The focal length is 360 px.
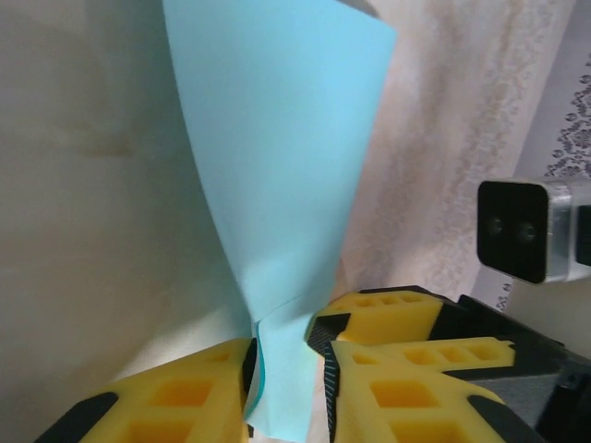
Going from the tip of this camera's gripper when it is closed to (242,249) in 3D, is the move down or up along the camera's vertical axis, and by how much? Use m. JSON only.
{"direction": "up", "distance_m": 0.027}

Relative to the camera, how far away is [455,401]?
0.205 feet

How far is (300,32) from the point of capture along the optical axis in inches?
3.86

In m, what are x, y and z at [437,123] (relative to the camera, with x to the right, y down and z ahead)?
(0.085, -0.059, 0.209)

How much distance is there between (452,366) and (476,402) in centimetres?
5.8

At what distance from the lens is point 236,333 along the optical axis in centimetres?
11.9

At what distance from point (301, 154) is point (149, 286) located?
60mm

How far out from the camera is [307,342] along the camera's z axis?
0.157 m

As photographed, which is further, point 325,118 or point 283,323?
point 283,323

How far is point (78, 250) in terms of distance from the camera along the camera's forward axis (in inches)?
2.75

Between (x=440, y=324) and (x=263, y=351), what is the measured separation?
87 mm

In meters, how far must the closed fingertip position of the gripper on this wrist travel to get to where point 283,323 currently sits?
0.046

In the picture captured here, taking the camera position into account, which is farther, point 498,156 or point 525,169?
point 525,169

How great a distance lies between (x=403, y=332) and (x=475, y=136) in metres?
0.197

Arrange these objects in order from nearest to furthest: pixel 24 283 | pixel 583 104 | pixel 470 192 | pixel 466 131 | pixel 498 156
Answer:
1. pixel 24 283
2. pixel 466 131
3. pixel 470 192
4. pixel 498 156
5. pixel 583 104

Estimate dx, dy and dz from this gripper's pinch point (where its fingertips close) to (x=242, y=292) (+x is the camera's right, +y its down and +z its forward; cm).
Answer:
(-1.6, -1.3, 2.0)

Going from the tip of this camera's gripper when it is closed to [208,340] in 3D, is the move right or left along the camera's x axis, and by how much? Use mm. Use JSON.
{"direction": "left", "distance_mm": 25}

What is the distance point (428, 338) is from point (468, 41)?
0.169m

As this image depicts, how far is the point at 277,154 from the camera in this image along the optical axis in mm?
107

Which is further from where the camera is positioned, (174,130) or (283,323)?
(283,323)

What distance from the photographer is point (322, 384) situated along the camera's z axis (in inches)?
7.60

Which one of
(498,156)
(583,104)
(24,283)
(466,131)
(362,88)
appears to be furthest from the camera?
(583,104)

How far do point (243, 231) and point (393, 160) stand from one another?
0.332 feet

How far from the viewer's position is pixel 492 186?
16.2cm

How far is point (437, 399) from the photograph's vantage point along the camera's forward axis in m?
0.064

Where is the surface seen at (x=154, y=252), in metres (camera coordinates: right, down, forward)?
(-0.031, 0.006, 0.084)

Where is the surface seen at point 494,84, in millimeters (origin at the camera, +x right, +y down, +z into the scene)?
(164, -112, 288)
